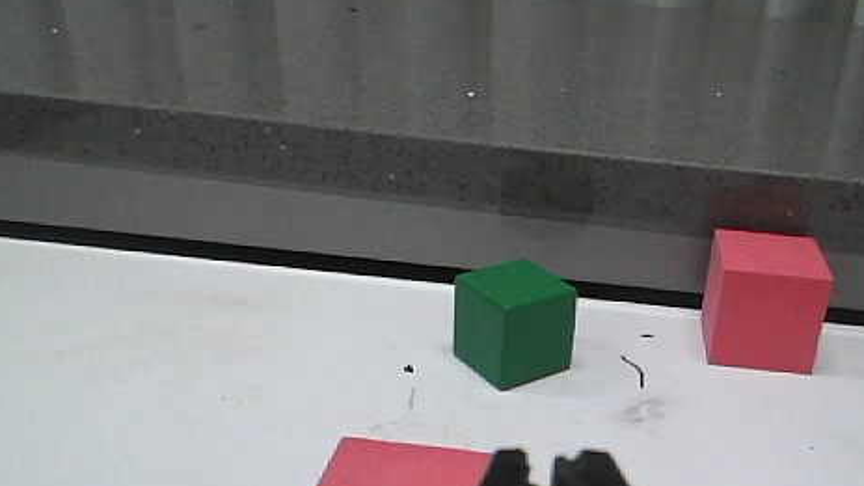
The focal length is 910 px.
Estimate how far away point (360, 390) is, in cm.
46.8
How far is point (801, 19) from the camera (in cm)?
112.5
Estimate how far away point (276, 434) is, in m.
0.428
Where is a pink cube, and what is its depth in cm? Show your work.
Location: (769, 283)
Endpoints: (760, 367), (773, 235)
Apparent span = √((773 − 760)² + (367 − 235)²) = 133 px
Actual span ≈ 7.8 cm
Depth = focal length × actual span ÷ apparent span = 910 × 7.8 ÷ 133 = 53.4 cm
